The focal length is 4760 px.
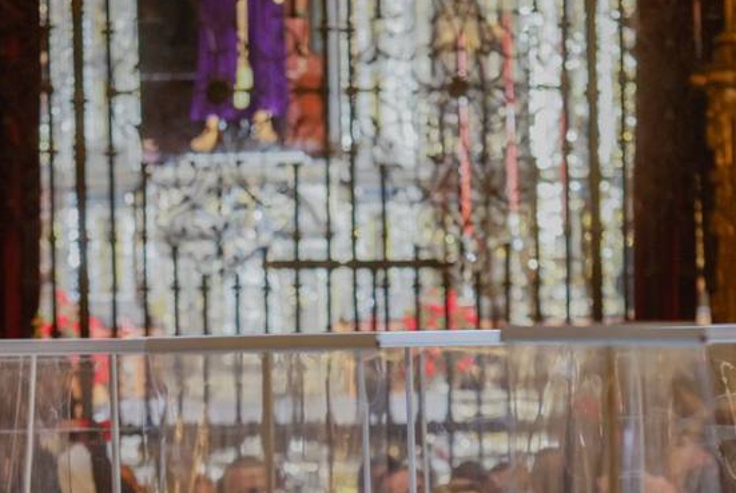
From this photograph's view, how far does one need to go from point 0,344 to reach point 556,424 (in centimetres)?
190

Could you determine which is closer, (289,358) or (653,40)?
(289,358)

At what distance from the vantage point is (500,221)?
69.1 ft

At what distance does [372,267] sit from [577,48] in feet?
6.04

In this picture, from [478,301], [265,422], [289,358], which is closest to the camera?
[265,422]

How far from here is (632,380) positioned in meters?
6.16

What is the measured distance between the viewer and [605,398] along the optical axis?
20.1 feet

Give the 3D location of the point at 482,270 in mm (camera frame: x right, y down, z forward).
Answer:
(507, 106, 20992)

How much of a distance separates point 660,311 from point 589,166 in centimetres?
116

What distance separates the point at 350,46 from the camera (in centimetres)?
2057

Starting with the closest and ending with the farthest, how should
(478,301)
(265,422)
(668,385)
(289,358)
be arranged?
(668,385) → (265,422) → (289,358) → (478,301)

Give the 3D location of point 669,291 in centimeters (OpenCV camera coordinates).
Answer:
(133, 20, 2091)

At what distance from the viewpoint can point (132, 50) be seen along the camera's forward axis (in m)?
21.7

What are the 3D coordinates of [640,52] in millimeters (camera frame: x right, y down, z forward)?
(1195, -849, 20906)

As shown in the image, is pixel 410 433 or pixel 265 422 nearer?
pixel 265 422

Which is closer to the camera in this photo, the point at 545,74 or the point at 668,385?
the point at 668,385

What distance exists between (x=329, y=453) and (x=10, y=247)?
38.3 ft

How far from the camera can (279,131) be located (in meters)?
21.5

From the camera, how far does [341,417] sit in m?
9.25

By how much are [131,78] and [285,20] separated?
802mm

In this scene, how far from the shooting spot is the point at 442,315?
69.7 ft

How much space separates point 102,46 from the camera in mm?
21692

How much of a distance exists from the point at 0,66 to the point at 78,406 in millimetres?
11667
